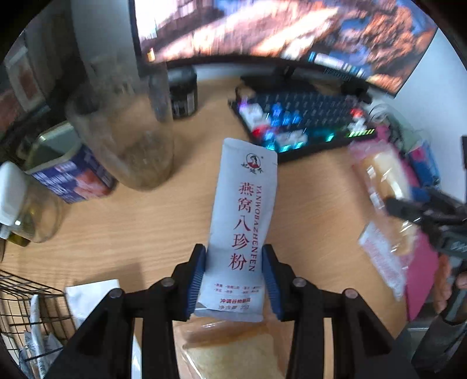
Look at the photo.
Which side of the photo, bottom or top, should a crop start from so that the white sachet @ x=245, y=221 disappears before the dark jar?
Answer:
bottom
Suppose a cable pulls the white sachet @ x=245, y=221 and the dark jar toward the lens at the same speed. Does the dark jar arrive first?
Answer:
no
